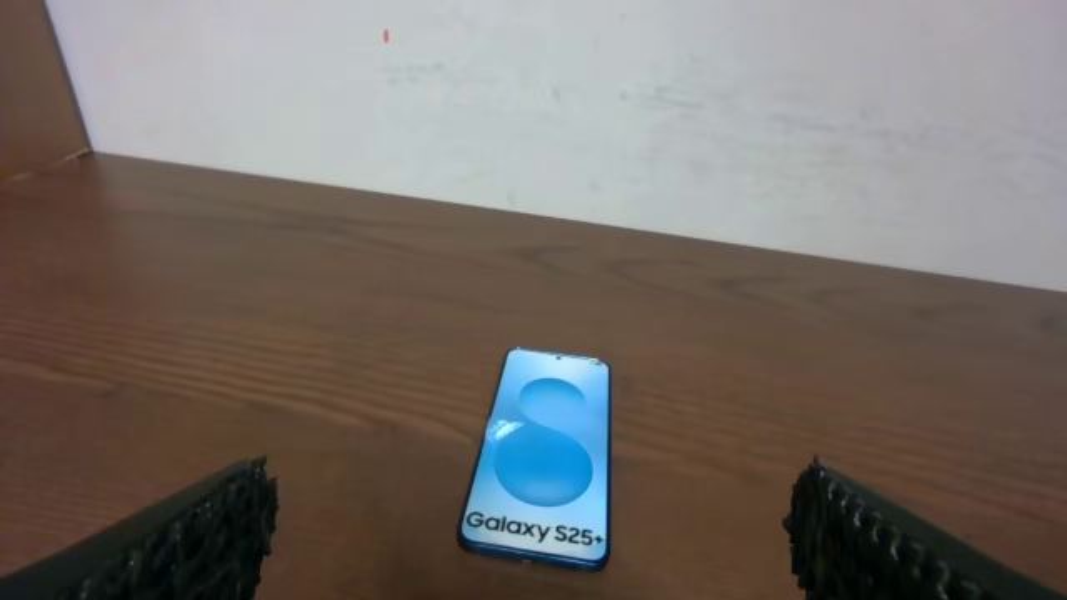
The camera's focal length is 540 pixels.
Compute the depth of the phone in camera coordinates. I need it in inches. Format: JSON Answer: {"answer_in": 10.7}
How wide is the phone from the gripper's point of view, in inches? Format: JSON Answer: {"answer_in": 2.9}
